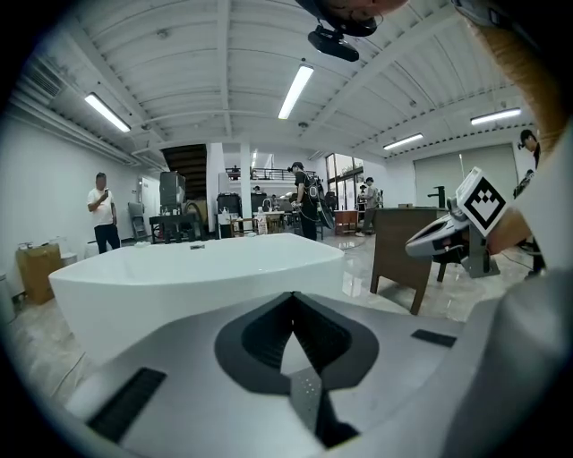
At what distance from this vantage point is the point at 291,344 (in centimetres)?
40.9

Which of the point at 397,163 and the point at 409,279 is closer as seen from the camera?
the point at 409,279

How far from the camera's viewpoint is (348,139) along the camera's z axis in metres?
3.161

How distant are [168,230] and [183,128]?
2.197 m

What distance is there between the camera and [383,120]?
2.135 meters

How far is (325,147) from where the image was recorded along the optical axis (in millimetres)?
3366

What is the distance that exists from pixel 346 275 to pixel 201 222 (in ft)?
9.545

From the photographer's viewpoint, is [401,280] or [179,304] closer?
[179,304]

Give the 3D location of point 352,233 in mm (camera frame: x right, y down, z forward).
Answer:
(1823, 204, 3704)

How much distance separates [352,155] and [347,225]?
2.215 meters

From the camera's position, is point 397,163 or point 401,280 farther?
point 397,163

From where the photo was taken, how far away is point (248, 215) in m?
2.900

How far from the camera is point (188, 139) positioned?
2233 mm

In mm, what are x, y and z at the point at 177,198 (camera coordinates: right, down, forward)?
(-2589, -669, 2571)

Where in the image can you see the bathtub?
(197,276)

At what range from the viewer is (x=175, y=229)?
7.534ft

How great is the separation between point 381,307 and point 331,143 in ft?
12.975

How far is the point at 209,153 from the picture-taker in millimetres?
2776
